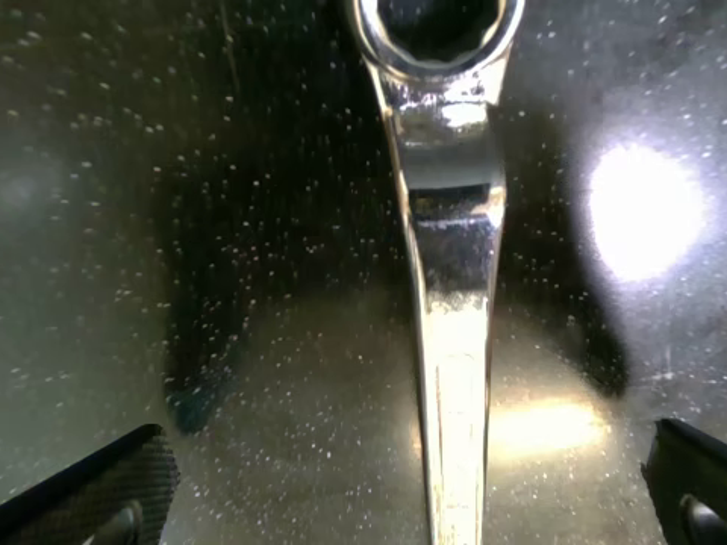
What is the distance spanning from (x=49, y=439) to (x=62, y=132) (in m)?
0.07

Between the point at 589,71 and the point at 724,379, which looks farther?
the point at 724,379

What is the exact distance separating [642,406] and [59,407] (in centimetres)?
12.3

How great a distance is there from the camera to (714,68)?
74 mm

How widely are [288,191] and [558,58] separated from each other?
0.157ft

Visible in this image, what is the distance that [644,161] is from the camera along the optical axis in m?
0.08

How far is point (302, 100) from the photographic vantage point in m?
0.08

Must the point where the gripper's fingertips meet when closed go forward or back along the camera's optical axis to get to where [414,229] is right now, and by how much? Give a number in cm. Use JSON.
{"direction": "back", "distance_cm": 1.8}

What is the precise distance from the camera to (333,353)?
0.10 meters

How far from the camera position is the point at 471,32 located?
0.232 feet

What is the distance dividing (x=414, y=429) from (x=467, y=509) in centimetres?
2.5

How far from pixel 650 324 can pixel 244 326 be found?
0.08 m

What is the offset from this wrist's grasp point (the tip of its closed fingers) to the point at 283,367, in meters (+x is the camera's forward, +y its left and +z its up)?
(0.002, 0.023, 0.017)

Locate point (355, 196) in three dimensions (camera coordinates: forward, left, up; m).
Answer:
(0.083, 0.001, 0.013)

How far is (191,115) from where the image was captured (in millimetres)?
79

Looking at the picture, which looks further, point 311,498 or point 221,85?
point 311,498

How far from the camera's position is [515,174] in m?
0.08

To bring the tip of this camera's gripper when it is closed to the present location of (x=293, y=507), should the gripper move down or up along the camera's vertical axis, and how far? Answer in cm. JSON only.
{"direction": "down", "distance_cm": 1.9}

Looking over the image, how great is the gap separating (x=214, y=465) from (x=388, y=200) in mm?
71

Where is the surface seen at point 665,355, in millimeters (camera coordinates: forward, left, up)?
(97, -63, -17)

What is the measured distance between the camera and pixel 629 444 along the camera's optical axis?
106 millimetres

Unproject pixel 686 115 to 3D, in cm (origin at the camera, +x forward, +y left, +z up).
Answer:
(7.7, -5.3, 2.6)

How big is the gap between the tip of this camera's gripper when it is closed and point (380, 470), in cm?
1.7

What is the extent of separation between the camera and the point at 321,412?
103mm
